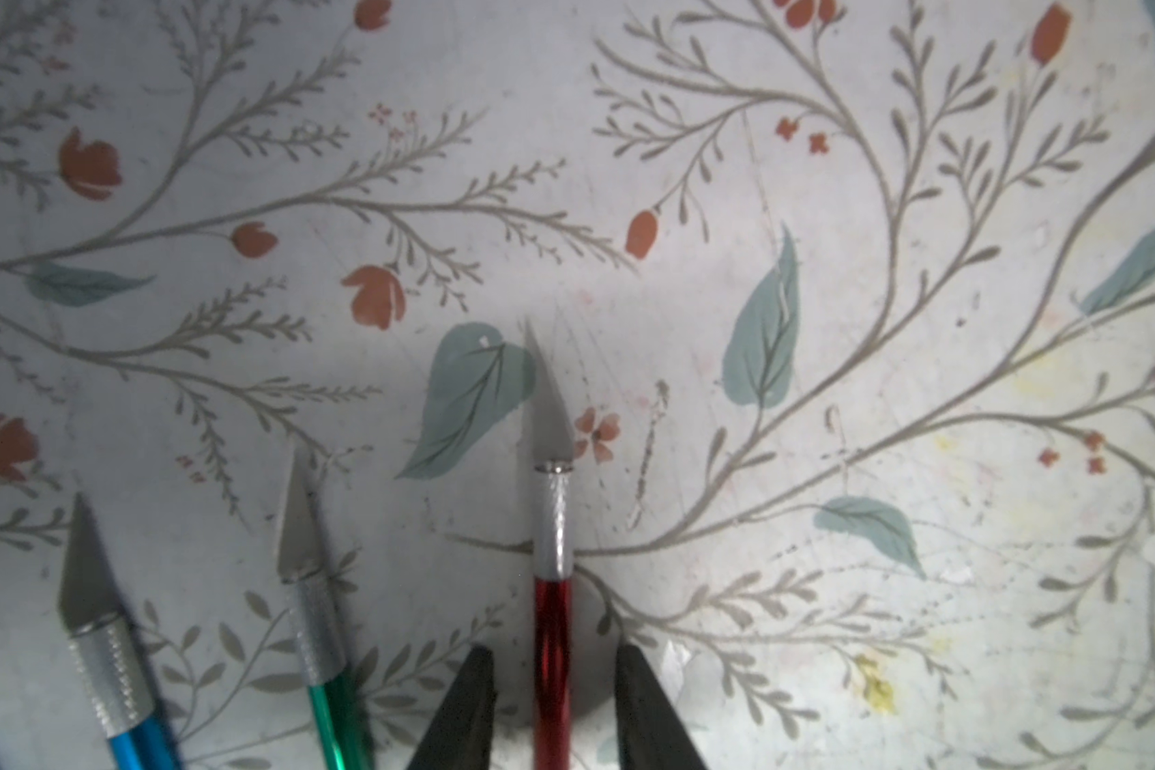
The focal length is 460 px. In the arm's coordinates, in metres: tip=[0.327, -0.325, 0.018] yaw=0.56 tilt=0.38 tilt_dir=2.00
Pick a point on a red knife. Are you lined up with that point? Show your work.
Red knife: at (550, 701)
Where the gripper would land: (551, 668)
Offset right in the image ≈ 0.000 m
Offset up in the image ≈ -0.006 m
Image right, in the arm's axes = (cos(yaw), sin(yaw)) = (cos(0.56), sin(0.56)) = (0.847, 0.531)
Image up, in the arm's axes = (-sin(yaw), cos(yaw)) = (-0.531, 0.847)
Move = offset right × image right + offset up × image up = 0.000 × (0.847, 0.531) + (-0.006) × (-0.531, 0.847) = (0.003, -0.005) m
New position = tip + move = (0.327, -0.325) + (0.003, -0.005) = (0.330, -0.330) m
Length of the move = √(0.003² + (-0.005)²) = 0.006 m
Lined up (within 0.02 m)? 0.006 < 0.02, so yes
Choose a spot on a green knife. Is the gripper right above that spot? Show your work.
Green knife: at (335, 717)
Where the gripper would land: (551, 668)
Offset right in the image ≈ -0.043 m
Offset up in the image ≈ -0.006 m
Image right, in the arm's axes = (cos(yaw), sin(yaw)) = (cos(0.56), sin(0.56)) = (0.847, 0.531)
Image up, in the arm's axes = (-sin(yaw), cos(yaw)) = (-0.531, 0.847)
Move = offset right × image right + offset up × image up = -0.043 × (0.847, 0.531) + (-0.006) × (-0.531, 0.847) = (-0.033, -0.028) m
New position = tip + move = (0.327, -0.325) + (-0.033, -0.028) = (0.294, -0.353) m
Length of the move = √((-0.033)² + (-0.028)²) = 0.043 m
Lined up (within 0.02 m)? 0.043 ≥ 0.02, so no
